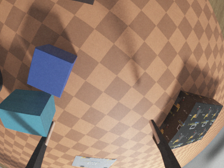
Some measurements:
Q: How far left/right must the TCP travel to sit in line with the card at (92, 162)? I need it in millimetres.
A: left by 17 millimetres
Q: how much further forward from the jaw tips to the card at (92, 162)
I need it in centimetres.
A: 0.7 centimetres
